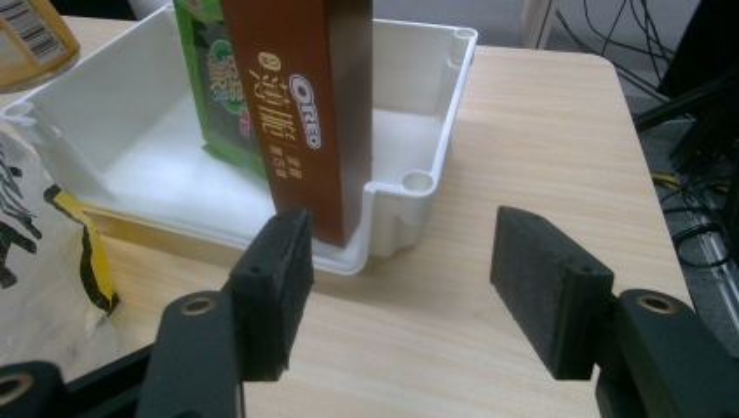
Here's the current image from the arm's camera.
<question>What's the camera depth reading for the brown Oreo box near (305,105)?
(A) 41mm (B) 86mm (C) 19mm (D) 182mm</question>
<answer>(D) 182mm</answer>
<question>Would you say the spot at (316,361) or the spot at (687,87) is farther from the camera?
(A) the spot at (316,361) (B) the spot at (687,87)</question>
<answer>(B) the spot at (687,87)</answer>
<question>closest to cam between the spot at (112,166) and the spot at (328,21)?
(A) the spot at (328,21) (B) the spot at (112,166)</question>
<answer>(A) the spot at (328,21)</answer>
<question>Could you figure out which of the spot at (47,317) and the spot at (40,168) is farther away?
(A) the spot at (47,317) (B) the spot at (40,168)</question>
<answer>(B) the spot at (40,168)</answer>
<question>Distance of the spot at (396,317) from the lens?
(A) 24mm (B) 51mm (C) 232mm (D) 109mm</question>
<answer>(C) 232mm</answer>
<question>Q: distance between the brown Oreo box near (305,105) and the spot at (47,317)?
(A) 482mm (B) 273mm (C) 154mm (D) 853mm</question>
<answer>(C) 154mm</answer>
